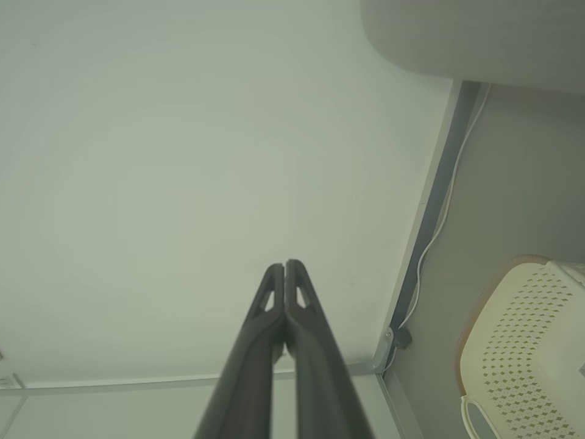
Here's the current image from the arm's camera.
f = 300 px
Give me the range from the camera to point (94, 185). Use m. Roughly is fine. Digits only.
0.68
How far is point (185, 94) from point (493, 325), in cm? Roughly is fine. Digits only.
72
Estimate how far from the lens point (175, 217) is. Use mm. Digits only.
742
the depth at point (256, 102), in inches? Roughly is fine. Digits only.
26
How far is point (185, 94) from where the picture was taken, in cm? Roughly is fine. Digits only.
63
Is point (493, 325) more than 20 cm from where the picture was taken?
Yes
